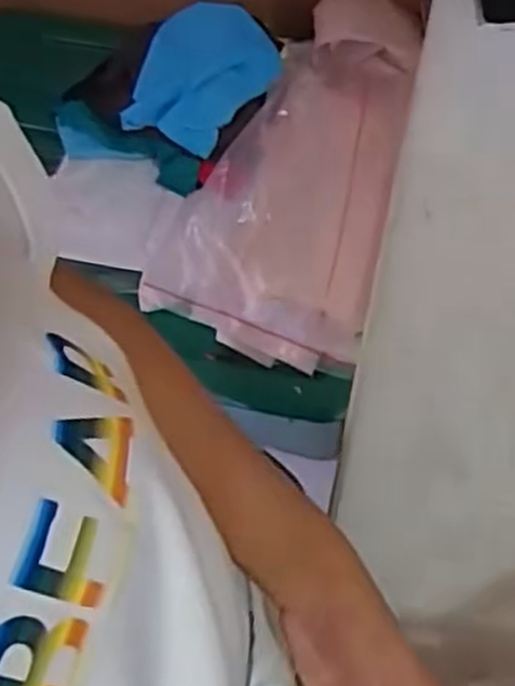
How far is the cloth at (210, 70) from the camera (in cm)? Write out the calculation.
Edge pixels: (237, 5), (179, 147)
Real size ≈ 17.5 cm
Size in the image = √((237 − 179)² + (147 − 5)²) = 153 px
Focal length ≈ 830 px
Distance = focal length × real size / size in the image = 830 × 17.5 / 153 = 94.9 cm
